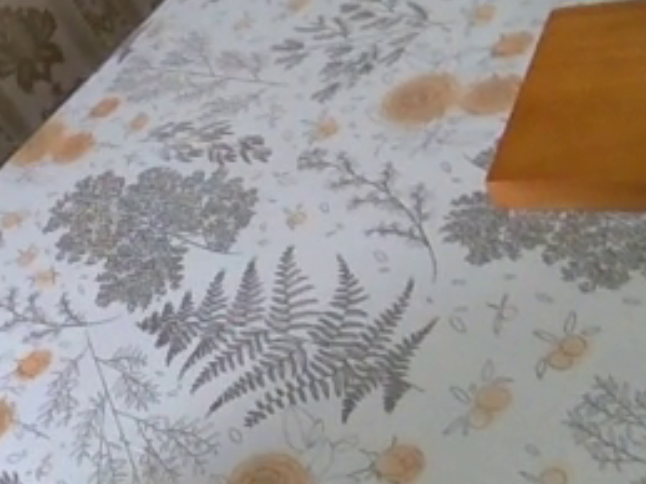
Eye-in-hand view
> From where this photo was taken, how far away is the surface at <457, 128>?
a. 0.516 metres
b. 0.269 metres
a.
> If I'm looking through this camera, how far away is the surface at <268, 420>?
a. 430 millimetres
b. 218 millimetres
a.
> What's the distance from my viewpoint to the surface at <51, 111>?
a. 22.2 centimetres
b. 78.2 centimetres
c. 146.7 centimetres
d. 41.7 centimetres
b.
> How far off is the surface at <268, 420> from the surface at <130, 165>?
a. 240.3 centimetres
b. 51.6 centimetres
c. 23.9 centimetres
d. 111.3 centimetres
c.
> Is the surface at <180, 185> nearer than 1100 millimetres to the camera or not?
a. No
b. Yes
b.
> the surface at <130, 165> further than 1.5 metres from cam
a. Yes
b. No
b.
